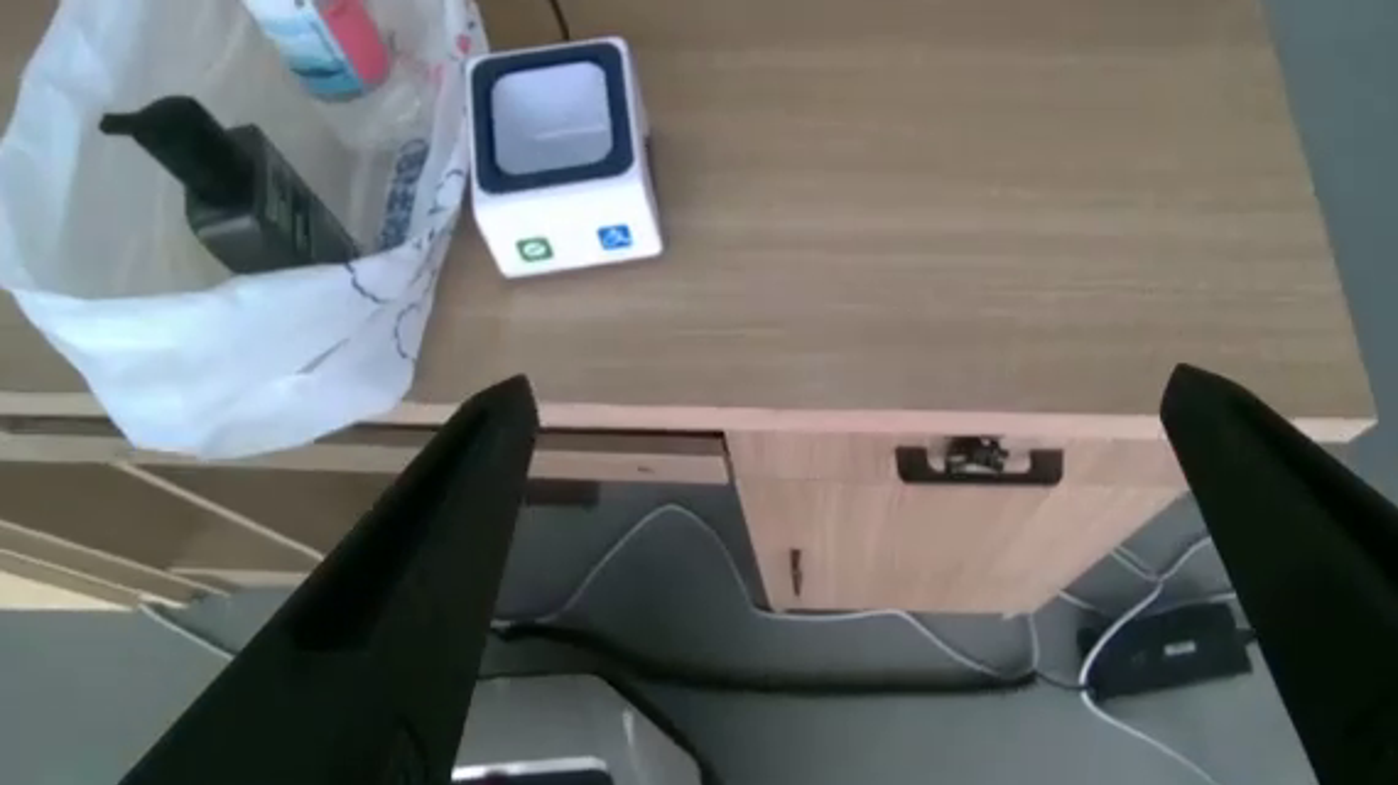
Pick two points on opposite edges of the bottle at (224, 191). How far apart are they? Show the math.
Real span ≈ 5.4 cm
Opposite edges: (190, 222), (274, 147)
Span in pixels = √((274 - 190)² + (222 - 147)²) = 113 px
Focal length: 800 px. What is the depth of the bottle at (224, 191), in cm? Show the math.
Depth = focal length · real span / span in pixels = 800 · 5.4 / 113 = 38.2 cm
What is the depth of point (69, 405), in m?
0.457
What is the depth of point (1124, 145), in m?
0.510
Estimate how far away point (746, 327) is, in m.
0.457
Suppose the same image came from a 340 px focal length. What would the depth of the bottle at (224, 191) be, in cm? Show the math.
Depth = focal length · real span / span in pixels = 340 · 5.4 / 113 = 16.2 cm
